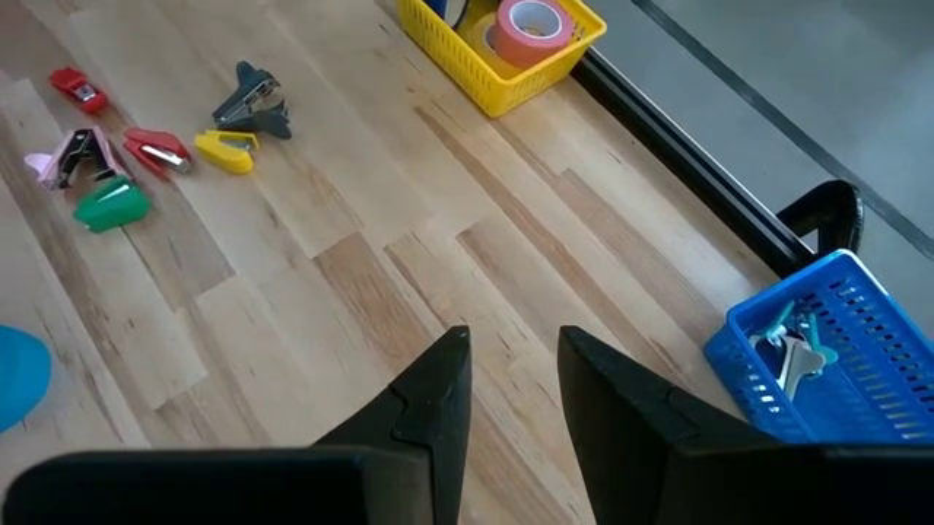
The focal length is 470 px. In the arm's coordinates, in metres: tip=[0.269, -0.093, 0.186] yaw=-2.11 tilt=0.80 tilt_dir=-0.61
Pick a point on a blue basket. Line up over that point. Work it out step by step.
Blue basket: pixel (864, 403)
Where the gripper would land: (470, 432)
Error right in the image ≈ 0.276 m
Error up in the image ≈ 0.020 m
Image right, in the arm's axes = (cos(yaw), sin(yaw)) = (cos(-2.11), sin(-2.11)) = (-0.513, -0.858)
Image up, in the arm's axes = (-sin(yaw), cos(yaw)) = (0.858, -0.513)
Move = error right * image right + error up * image up = 0.276 * (-0.513, -0.858) + 0.020 * (0.858, -0.513) = (-0.124, -0.247) m
Target = tip + move = (0.269, -0.093) + (-0.124, -0.247) = (0.145, -0.340) m
Length of the move = sqrt((-0.124)^2 + (-0.247)^2) = 0.276 m
Lined up before moving (within 0.02 m)? 0.276 >= 0.02, so no
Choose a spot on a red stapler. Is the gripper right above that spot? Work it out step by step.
Red stapler: pixel (156, 148)
Where the gripper would land: (470, 432)
Error right in the image ≈ -0.221 m
Error up in the image ≈ 0.181 m
Image right, in the arm's axes = (cos(yaw), sin(yaw)) = (cos(-2.11), sin(-2.11)) = (-0.513, -0.858)
Image up, in the arm's axes = (-sin(yaw), cos(yaw)) = (0.858, -0.513)
Move = error right * image right + error up * image up = -0.221 * (-0.513, -0.858) + 0.181 * (0.858, -0.513) = (0.269, 0.097) m
Target = tip + move = (0.269, -0.093) + (0.269, 0.097) = (0.538, 0.004) m
Length of the move = sqrt(0.269^2 + 0.097^2) = 0.286 m
Lined up (within 0.02 m)? 0.286 >= 0.02, so no
